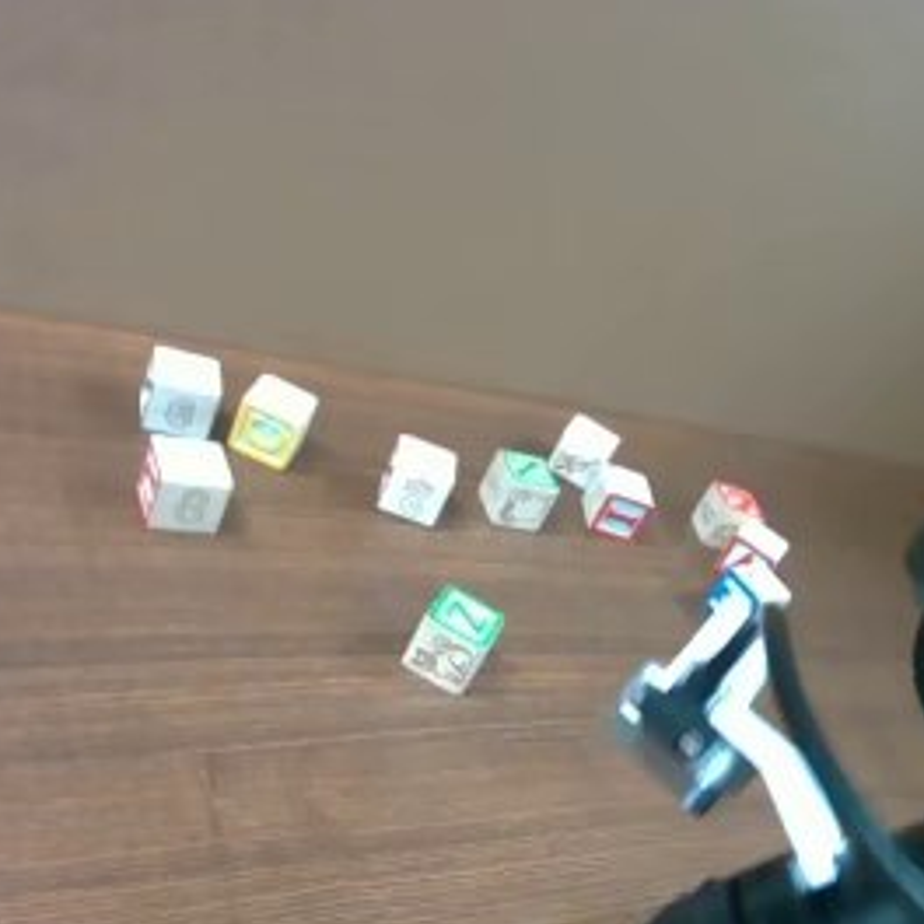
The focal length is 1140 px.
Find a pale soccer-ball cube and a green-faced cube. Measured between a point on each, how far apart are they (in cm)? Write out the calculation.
Pale soccer-ball cube: pixel (183, 488), depth ≈ 47.6 cm
Green-faced cube: pixel (456, 635), depth ≈ 48.5 cm
Gap across the image ≈ 12.9 cm
Depth gap = 48.5 - 47.6 = 0.9 cm
Straight-line distance = √(gap across the image² + depth gap²) = √(12.9² + 0.9²) = 12.9 cm
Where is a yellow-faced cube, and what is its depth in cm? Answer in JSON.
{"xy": [278, 407], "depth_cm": 54.3}
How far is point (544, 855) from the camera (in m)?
0.453
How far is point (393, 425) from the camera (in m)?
0.636
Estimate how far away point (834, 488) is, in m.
0.871
